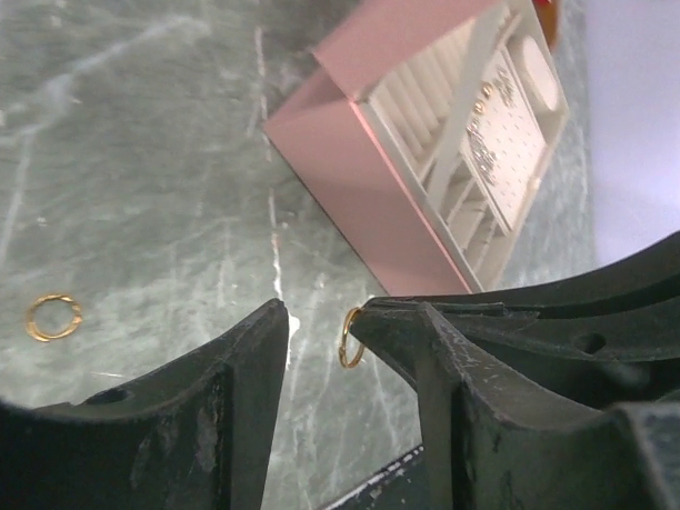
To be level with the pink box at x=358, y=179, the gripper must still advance 5.2 inches.
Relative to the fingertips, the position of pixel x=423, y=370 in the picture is lower.
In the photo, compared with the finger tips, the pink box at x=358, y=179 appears higher.
